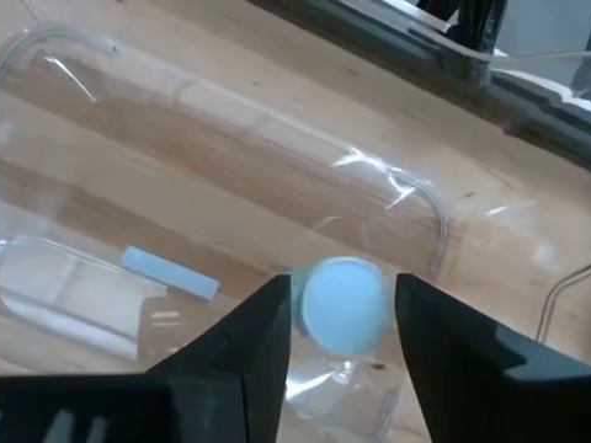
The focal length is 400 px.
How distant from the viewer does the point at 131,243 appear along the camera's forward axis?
0.181m

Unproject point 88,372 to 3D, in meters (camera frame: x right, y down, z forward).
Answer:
(-0.087, 0.064, 0.171)

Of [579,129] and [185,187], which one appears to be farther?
[579,129]

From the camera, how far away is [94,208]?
0.181 metres

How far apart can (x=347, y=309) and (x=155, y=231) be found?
122 millimetres

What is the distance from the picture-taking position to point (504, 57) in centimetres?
21.9

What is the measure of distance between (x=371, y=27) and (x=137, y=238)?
0.524 ft

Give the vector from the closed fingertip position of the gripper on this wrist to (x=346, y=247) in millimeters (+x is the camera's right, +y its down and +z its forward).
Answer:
(10, -6, 84)

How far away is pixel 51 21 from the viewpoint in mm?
189

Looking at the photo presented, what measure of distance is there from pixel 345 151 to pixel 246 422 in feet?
0.513

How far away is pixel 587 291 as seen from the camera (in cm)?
20.7

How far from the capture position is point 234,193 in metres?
0.189

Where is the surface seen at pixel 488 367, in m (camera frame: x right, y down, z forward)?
(0.030, 0.022, 0.060)

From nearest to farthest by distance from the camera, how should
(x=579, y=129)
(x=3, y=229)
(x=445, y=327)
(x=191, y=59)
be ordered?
(x=445, y=327), (x=3, y=229), (x=191, y=59), (x=579, y=129)

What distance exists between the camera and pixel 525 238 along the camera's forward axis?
206 mm

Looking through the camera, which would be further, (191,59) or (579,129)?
(579,129)

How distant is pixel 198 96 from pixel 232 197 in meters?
0.052

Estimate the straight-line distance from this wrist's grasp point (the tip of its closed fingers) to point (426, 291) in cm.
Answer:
2.3

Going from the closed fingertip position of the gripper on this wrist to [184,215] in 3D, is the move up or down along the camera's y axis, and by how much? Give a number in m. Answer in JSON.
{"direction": "up", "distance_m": 0.021}

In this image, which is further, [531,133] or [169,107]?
[531,133]

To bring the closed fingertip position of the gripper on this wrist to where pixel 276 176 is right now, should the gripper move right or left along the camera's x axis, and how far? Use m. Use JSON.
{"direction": "left", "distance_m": 0.024}

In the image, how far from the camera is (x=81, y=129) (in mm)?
184

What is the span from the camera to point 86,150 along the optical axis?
0.601 ft

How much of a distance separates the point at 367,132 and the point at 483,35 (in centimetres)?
9.1

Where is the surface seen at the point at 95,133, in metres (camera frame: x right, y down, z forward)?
(-0.091, -0.040, 0.185)

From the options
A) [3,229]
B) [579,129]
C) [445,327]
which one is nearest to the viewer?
[445,327]

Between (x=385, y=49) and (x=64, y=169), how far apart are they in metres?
0.168
